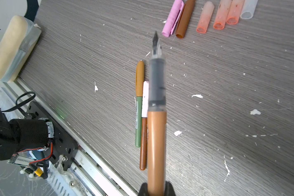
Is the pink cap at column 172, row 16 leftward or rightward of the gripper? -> right
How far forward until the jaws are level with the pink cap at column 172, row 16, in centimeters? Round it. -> 20 cm
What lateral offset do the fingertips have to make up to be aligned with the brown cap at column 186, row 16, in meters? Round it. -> 0.05 m to the right
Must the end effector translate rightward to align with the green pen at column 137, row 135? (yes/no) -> no
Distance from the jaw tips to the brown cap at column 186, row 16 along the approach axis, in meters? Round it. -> 0.19 m
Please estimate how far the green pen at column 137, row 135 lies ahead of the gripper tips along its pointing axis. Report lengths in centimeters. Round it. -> 13 cm
